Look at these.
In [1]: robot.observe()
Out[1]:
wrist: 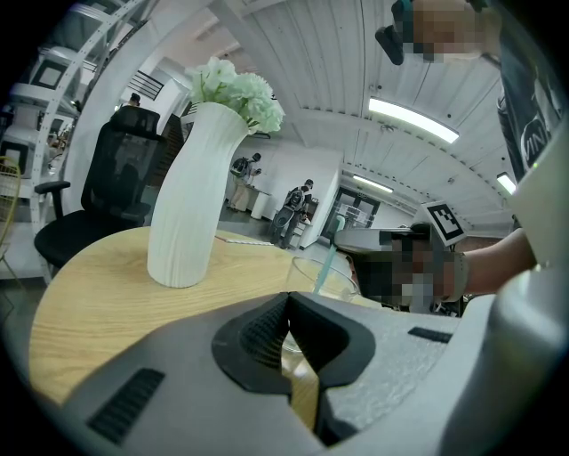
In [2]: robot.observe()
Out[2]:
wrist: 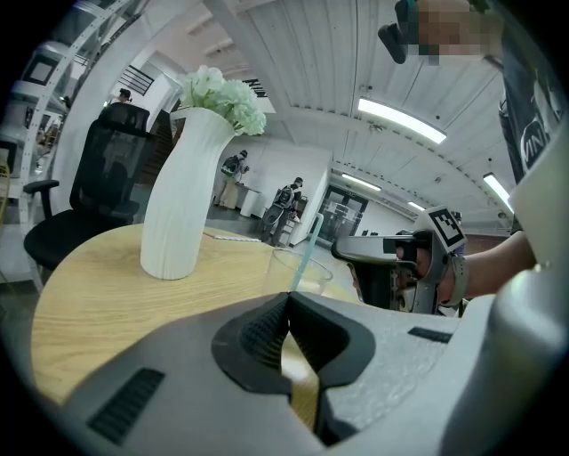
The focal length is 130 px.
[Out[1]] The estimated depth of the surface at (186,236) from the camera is 0.14 meters.
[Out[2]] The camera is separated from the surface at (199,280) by 0.19 meters.
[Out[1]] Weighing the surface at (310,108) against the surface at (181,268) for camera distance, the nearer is the surface at (181,268).
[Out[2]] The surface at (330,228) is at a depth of 5.35 meters.
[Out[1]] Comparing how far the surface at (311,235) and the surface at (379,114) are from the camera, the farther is the surface at (311,235).
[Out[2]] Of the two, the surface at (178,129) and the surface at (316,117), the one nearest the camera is the surface at (316,117).
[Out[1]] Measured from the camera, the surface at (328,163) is 3.32 meters away.
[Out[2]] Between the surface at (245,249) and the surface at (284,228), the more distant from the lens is the surface at (284,228).
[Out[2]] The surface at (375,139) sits 2.13 meters from the camera.
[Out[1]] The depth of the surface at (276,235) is 3.02 meters.
